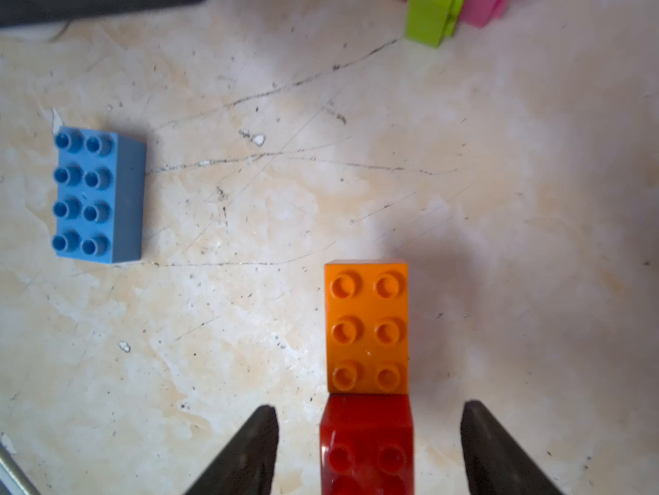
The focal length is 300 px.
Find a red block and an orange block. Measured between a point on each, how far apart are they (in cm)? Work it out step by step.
Red block: at (367, 423), depth ≈ 9.8 cm
Orange block: at (364, 286), depth ≈ 11.2 cm
Offset across the image ≈ 4.1 cm
Depth offset = 11.2 - 9.8 = 1.4 cm
Total distance = √(offset across the image² + depth offset²) = √(4.1² + 1.4²) = 4.3 cm
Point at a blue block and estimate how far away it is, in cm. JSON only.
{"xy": [99, 174], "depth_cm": 15.0}
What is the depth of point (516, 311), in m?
0.17
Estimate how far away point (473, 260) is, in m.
0.17
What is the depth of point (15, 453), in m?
0.19
